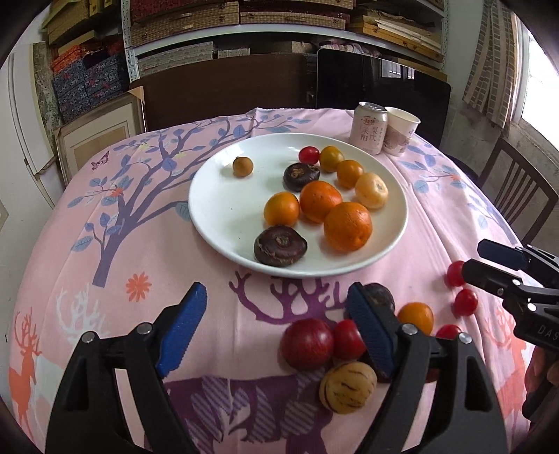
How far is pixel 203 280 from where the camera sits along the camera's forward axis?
0.190 m

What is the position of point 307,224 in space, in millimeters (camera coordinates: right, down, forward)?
(33, -6, 230)

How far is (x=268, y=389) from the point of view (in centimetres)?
12.9

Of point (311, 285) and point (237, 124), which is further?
point (237, 124)

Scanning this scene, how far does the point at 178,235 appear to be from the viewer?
0.225 metres

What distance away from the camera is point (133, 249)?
8.32 inches

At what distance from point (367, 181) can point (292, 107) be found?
93.8 centimetres

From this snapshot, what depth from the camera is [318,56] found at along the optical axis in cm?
74.3

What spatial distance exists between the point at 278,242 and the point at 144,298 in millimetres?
142

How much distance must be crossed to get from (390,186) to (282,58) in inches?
37.21

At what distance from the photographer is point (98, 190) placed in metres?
0.292

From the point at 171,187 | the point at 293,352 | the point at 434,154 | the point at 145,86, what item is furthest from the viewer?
the point at 145,86

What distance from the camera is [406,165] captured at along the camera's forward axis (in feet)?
1.094

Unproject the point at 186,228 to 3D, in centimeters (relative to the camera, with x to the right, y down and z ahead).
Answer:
(-10.3, -0.2, 23.2)

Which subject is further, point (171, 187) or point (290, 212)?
point (171, 187)

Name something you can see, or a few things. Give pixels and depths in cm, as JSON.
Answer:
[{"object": "pink tree-print tablecloth", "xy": [146, 224], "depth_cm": 23.7}]

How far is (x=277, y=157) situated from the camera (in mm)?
317

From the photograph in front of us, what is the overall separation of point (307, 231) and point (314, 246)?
0.068ft
